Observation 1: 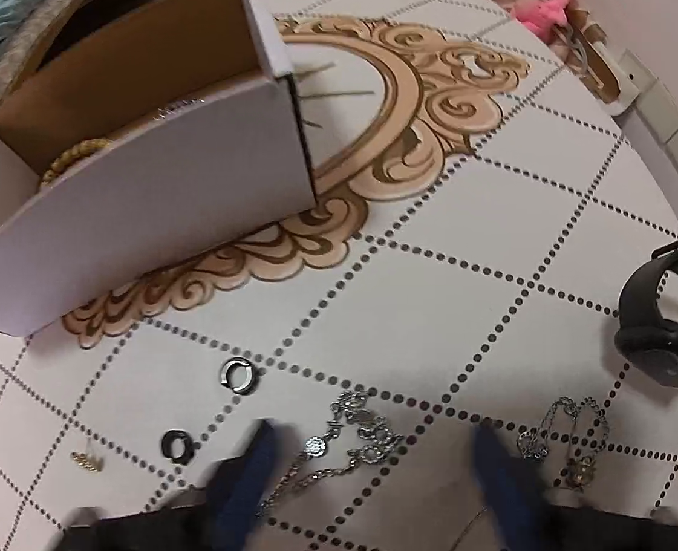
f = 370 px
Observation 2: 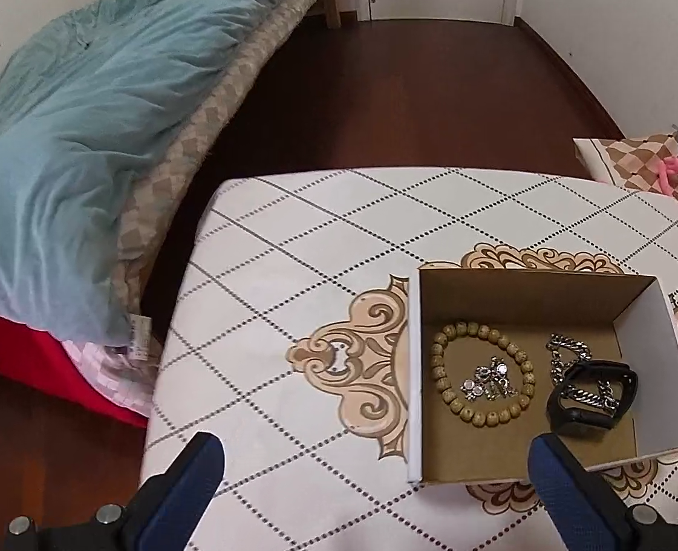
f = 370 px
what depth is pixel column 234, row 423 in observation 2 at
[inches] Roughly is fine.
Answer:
10 in.
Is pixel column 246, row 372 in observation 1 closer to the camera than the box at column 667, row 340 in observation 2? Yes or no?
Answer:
Yes.
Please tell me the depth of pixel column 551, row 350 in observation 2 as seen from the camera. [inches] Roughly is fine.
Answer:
9 in.
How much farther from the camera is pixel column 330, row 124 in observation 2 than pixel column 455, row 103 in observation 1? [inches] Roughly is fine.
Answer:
40 in.
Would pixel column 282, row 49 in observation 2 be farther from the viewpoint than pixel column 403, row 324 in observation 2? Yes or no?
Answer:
Yes.
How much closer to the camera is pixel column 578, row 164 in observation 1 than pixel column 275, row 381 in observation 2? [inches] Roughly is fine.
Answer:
4 in.
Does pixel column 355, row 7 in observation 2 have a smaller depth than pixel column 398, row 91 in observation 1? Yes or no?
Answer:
No.
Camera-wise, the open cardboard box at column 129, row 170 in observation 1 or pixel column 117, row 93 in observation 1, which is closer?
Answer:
The open cardboard box at column 129, row 170 in observation 1.
